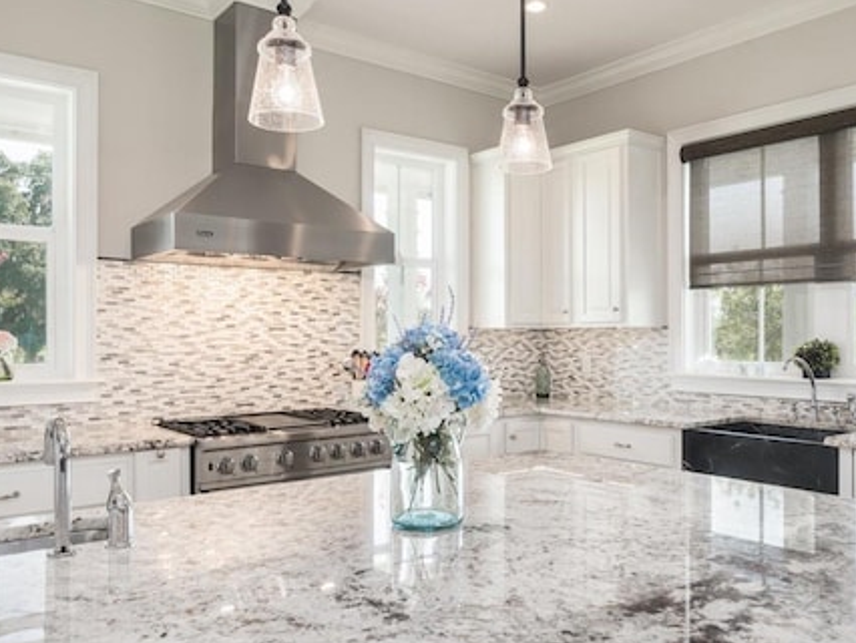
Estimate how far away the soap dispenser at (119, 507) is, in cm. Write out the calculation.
Endpoints: (119, 467), (118, 548)
Real span ≈ 15.4 cm
Apparent span = √((119 − 118)² + (548 − 467)²) = 81 px
Focal length ≈ 790 px
Depth = focal length × real span ÷ apparent span = 790 × 15.4 ÷ 81 = 150.2 cm
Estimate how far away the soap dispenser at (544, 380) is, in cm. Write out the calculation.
Endpoints: (543, 359), (543, 401)
Real span ≈ 26.3 cm
Apparent span = 401 − 359 = 42 px
Depth = focal length × real span ÷ apparent span = 790 × 26.3 ÷ 42 = 494.7 cm
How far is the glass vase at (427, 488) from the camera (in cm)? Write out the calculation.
Endpoints: (427, 437), (427, 532)
Real span ≈ 19.1 cm
Apparent span = 532 − 437 = 95 px
Depth = focal length × real span ÷ apparent span = 790 × 19.1 ÷ 95 = 158.8 cm
